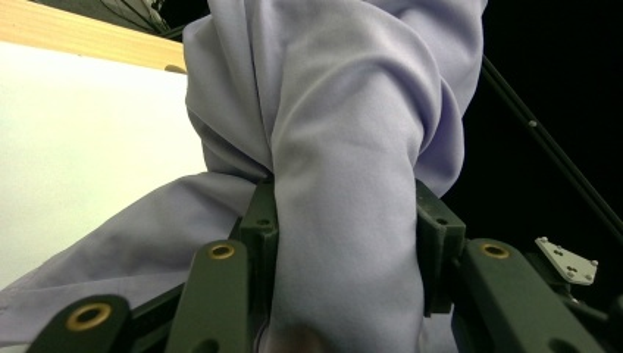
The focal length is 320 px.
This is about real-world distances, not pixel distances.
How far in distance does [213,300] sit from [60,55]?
0.389 m

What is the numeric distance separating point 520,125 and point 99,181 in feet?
3.828

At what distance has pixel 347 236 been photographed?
0.071 m

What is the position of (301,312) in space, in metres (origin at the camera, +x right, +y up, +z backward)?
(-0.002, -0.030, -0.069)

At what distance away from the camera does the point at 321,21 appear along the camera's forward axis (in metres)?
0.087

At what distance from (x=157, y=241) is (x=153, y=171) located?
23.6 cm

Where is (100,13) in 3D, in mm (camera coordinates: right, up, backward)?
(-941, 726, -1410)

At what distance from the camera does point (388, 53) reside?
7.9 centimetres

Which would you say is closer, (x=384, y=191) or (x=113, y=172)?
(x=384, y=191)

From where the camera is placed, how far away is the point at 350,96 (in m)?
0.079

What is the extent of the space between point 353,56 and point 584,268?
0.394 meters

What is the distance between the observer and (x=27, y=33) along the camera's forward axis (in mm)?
331

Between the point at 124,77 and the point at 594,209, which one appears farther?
the point at 594,209

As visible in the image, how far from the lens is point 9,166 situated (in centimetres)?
23.7

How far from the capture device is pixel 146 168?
0.324 meters

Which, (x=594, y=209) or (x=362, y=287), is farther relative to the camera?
(x=594, y=209)

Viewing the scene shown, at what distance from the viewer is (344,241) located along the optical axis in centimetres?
7.1

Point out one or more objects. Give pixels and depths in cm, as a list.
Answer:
- fabric (346, 111): 7.8 cm
